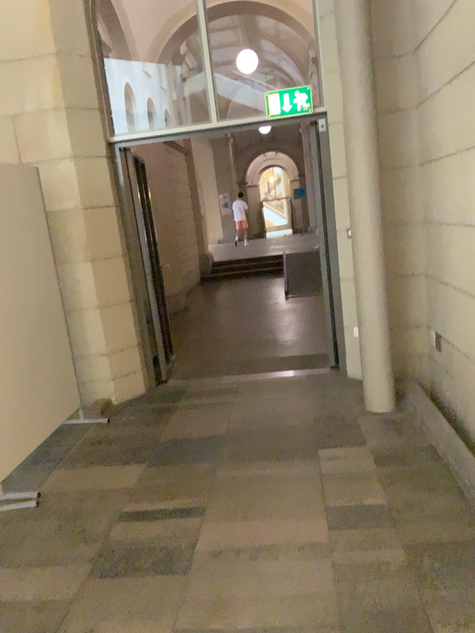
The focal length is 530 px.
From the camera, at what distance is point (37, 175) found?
409 cm

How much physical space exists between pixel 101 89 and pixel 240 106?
111cm

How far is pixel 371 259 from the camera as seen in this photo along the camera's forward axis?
11.6 feet

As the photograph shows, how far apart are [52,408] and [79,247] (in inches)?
52.4

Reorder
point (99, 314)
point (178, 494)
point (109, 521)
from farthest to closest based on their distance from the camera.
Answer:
point (99, 314), point (178, 494), point (109, 521)

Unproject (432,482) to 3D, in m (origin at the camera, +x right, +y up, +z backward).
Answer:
(1.00, -0.86, -2.71)

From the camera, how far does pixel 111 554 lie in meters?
2.40

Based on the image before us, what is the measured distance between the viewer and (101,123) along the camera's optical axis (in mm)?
4246

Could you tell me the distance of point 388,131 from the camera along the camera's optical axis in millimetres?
3982

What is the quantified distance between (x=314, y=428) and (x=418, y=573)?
4.91ft

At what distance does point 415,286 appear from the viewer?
3900 mm

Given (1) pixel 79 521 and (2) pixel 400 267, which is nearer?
(1) pixel 79 521

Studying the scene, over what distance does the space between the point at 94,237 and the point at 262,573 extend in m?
3.02

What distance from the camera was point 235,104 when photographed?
4.31 m

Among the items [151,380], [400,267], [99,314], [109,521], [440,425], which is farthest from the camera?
[151,380]

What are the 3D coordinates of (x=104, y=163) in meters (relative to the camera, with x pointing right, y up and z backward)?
(-1.09, 1.23, -4.30)

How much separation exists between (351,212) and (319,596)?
230 cm

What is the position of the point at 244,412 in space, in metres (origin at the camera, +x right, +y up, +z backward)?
(0.05, -0.73, -3.92)

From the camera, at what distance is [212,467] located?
3.12 m

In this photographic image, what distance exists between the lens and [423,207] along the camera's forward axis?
11.9 feet

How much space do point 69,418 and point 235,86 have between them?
9.78 ft

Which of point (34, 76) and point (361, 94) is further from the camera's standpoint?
point (34, 76)

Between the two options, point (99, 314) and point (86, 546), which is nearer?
point (86, 546)
